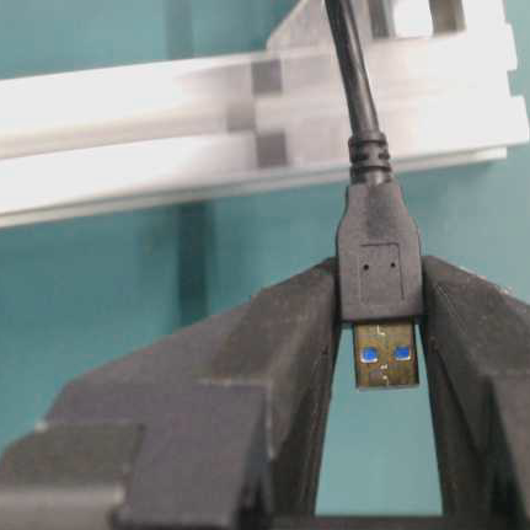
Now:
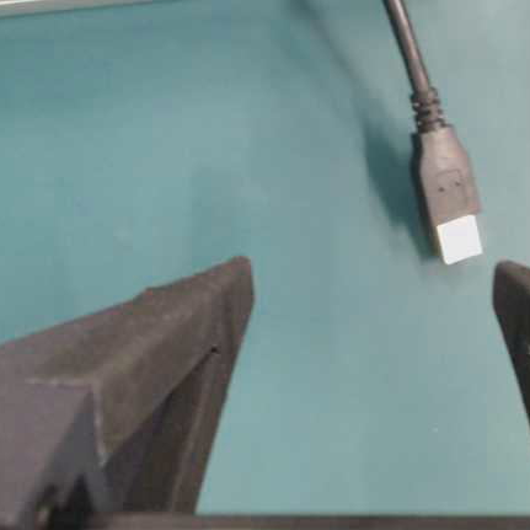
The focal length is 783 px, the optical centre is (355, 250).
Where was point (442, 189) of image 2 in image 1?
moved
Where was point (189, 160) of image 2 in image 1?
hidden
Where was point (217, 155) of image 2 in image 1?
hidden
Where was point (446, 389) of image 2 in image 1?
out of view
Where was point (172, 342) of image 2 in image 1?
on the gripper
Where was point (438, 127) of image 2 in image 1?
moved
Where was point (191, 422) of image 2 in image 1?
on the gripper
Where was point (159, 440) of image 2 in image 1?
on the gripper
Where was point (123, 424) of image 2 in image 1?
on the gripper
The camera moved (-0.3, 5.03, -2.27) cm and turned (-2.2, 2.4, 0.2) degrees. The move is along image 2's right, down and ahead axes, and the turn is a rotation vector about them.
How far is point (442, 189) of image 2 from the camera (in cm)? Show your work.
Same point in image 1: it moved, so can't triangulate
Depth ≈ 21.5 cm
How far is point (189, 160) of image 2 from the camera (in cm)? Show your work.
Same point in image 1: hidden, so can't triangulate
Depth ≈ 22.9 cm
